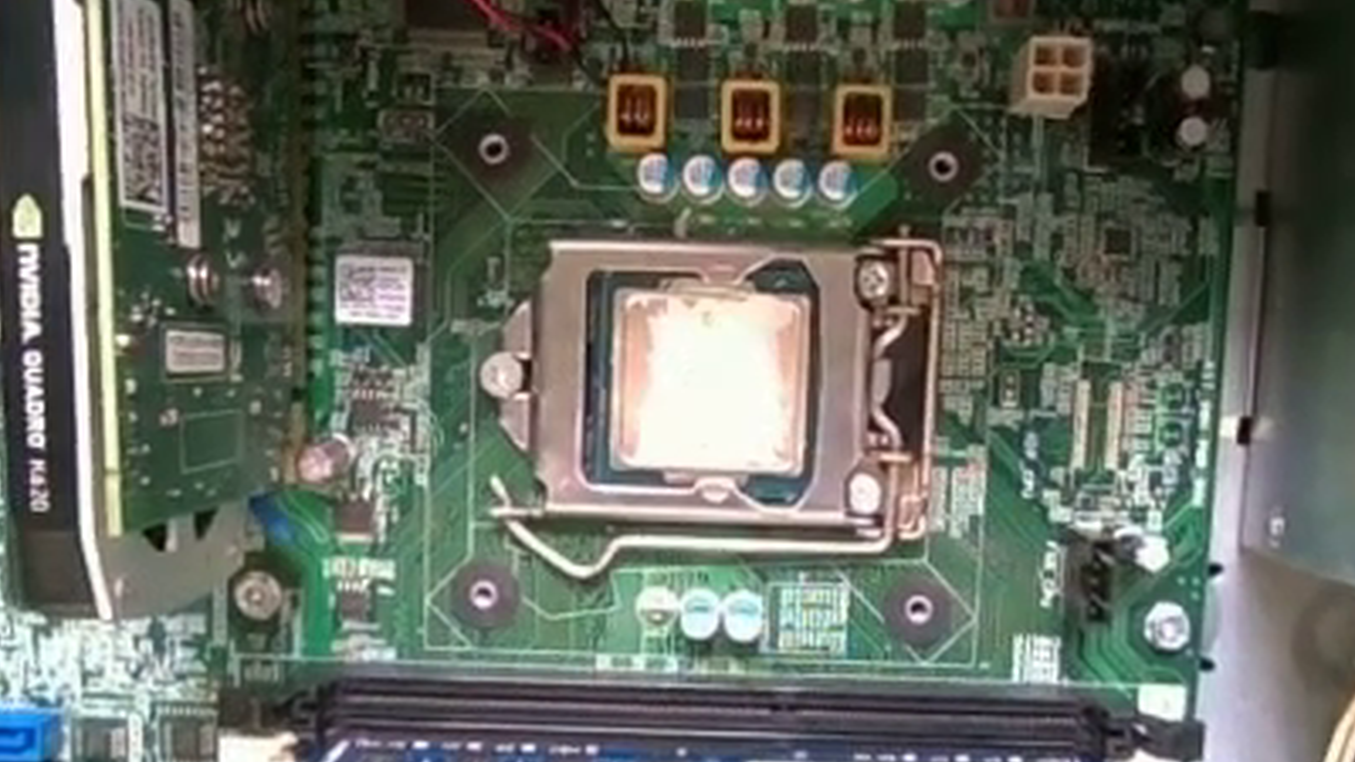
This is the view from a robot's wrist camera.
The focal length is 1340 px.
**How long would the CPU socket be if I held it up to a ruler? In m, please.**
0.074

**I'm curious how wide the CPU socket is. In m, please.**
0.047

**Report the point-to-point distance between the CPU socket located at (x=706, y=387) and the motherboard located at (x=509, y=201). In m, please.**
0.045

